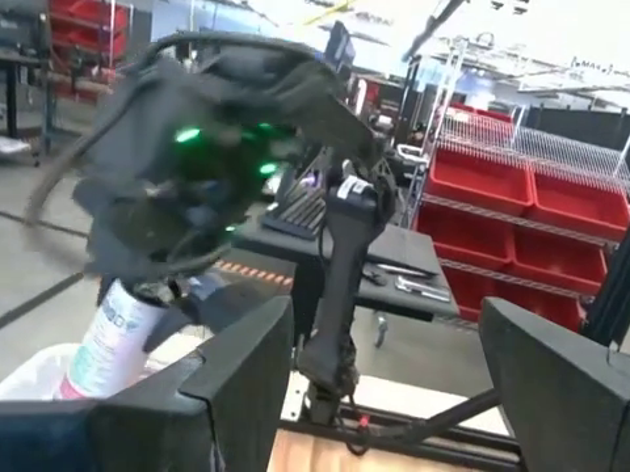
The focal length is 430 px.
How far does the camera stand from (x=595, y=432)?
0.061 meters

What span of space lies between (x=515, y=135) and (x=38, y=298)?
9.820 ft

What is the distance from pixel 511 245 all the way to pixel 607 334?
2.079 m

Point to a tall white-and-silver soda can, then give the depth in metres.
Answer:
[110, 344], 0.366 metres

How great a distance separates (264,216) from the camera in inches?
45.71

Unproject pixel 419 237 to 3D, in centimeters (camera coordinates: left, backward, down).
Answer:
(-39.5, -157.9, 0.7)

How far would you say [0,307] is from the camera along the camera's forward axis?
228.1cm

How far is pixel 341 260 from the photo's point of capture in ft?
1.847

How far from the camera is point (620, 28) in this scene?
88.91 inches

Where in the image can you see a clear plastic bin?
(38, 378)

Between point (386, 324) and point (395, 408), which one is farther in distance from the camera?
point (386, 324)

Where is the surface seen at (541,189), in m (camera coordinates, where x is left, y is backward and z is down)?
(-1.396, -2.509, -0.288)

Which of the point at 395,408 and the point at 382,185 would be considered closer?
the point at 382,185

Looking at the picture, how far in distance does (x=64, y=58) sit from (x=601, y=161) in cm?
564.1

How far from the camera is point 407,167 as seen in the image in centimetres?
249.0

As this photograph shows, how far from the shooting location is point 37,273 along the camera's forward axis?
2.641 metres

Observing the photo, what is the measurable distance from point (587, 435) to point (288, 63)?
0.968ft

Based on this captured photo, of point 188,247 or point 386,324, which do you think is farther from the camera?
point 386,324

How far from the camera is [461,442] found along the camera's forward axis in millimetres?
716
